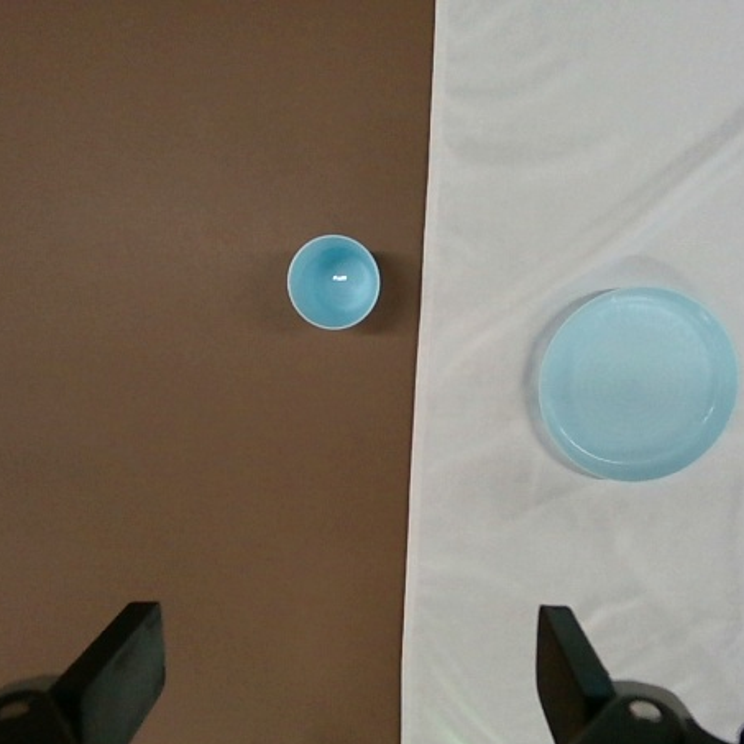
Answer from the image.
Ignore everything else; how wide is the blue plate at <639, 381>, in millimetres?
The physical width of the blue plate at <639, 381> comes out to 192 mm.

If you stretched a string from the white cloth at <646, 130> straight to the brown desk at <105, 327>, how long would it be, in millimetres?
From the white cloth at <646, 130> to the brown desk at <105, 327> it is 539 mm.

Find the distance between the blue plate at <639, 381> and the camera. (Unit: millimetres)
The camera's distance to the blue plate at <639, 381> comes out to 602 mm.

